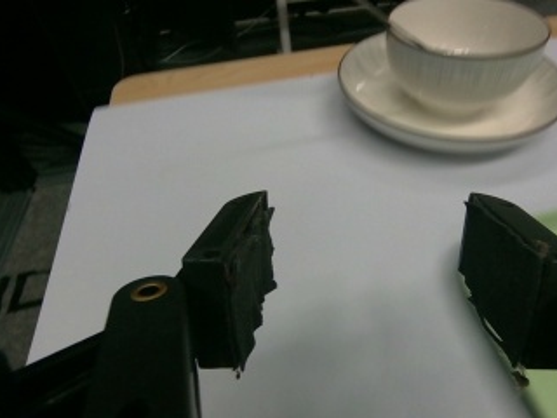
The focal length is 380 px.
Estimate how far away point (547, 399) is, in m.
0.167
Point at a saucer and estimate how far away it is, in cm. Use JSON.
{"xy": [510, 117], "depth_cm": 29.8}
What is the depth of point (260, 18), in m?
1.879
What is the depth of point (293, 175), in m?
0.273
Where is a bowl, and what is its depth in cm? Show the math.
Location: (472, 56)
Edges: (387, 57), (542, 57)
Span in the image = 542 - 387 = 155 px
Physical span ≈ 10.5 cm
Distance = focal length · physical span / span in the image = 380 · 10.5 / 155 = 25.7 cm
